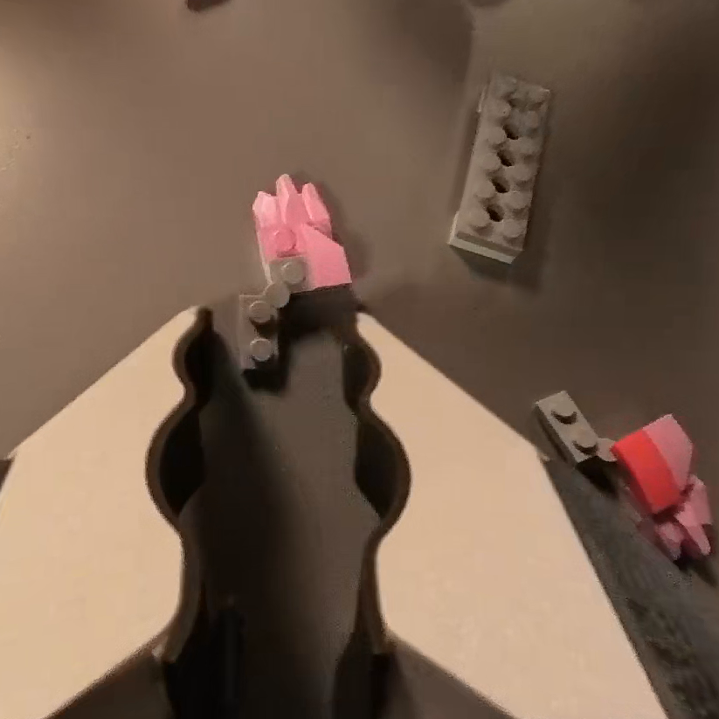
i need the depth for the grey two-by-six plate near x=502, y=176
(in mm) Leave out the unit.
178
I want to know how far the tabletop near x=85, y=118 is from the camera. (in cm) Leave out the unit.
16
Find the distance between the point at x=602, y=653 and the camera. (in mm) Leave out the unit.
72
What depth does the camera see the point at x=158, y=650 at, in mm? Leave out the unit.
66
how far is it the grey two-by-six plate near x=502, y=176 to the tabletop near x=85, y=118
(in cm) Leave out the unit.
10
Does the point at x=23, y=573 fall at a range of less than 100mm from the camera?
Yes
